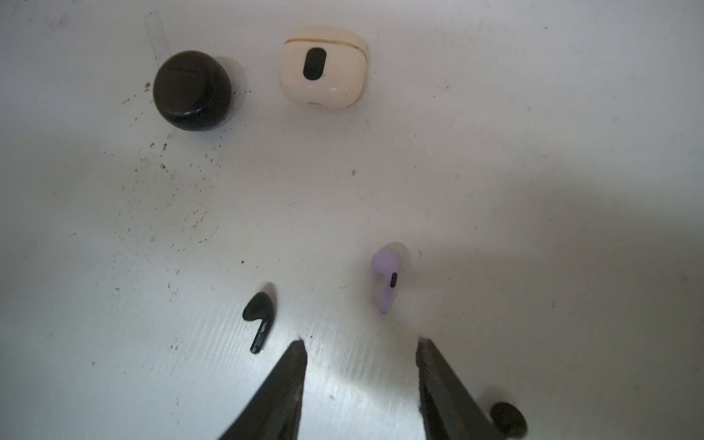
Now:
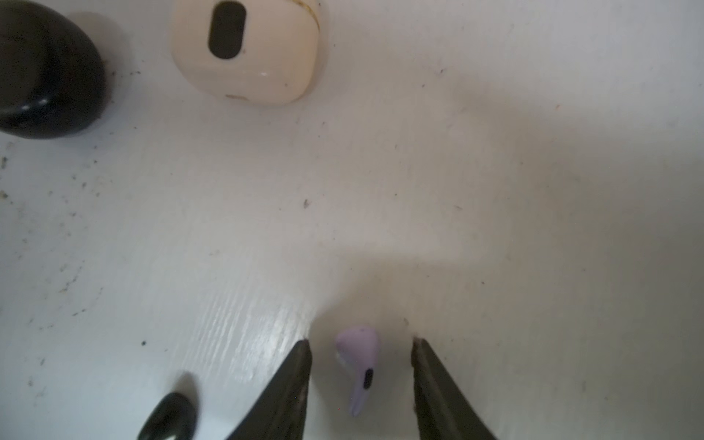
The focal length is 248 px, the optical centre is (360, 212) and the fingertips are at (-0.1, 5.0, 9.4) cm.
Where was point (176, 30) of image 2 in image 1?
[284, 65]
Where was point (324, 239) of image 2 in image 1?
[365, 195]
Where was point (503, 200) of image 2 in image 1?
[490, 171]
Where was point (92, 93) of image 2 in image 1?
[222, 105]
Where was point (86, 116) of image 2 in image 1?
[217, 118]
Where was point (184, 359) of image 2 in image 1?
[268, 273]
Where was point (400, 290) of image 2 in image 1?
[416, 230]
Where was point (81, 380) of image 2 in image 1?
[202, 284]
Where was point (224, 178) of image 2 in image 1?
[301, 155]
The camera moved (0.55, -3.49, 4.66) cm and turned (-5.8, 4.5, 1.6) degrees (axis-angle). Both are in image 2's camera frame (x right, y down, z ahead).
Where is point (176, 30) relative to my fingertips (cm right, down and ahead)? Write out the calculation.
In image 1: (284, 65)
Lens distortion: small
With the camera's turn undone = (284, 65) rotated by (5.8, -4.5, -1.6) degrees = (251, 26)
Parallax in x = 251 - 176 = 75 px
Pixels from centre = 251 - 360 = -109 px
Depth = (focal length * move right - pixels from centre * move ahead) / parallax = (248 * 0.55 - (-109) * 4.66) / 75 = (136.4 - (-507.94)) / 75 = 644.34 / 75 = 8.6 cm
Right of the camera ≈ -6.4 cm
Down from the camera ≈ -5.9 cm
From the fingertips = (right, down, depth) - fingertips = (-6.4, -5.9, 8.6) - (-0.1, 5.0, 9.4) = (-6.3, -10.9, -0.8) cm
Would the fingertips close on that exact spot? no
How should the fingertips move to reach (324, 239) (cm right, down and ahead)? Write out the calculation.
In image 1: (365, 195)
Lens distortion: small
With the camera's turn undone = (365, 195) rotated by (5.8, -4.5, -1.6) degrees = (345, 170)
Parallax in y = 170 - 239 = -69 px
Pixels from centre = 170 - 212 = -42 px
Depth = (focal length * move down - pixels from centre * move ahead) / parallax = (248 * (-3.49) - (-42) * 4.66) / (-69) = (-865.52 - (-195.72)) / (-69) = -669.8 / (-69) = 9.7 cm
Right of the camera = (x - centre x) * depth / focal length = (324 - 360) * 9.7 / 248 = -1.4 cm
Down from the camera = (y - centre y) * depth / focal length = (239 - 212) * 9.7 / 248 = 1.1 cm
From the fingertips = (right, down, depth) - fingertips = (-1.4, 1.1, 9.7) - (-0.1, 5.0, 9.4) = (-1.3, -3.9, 0.3) cm
Would the fingertips close on that exact spot? no
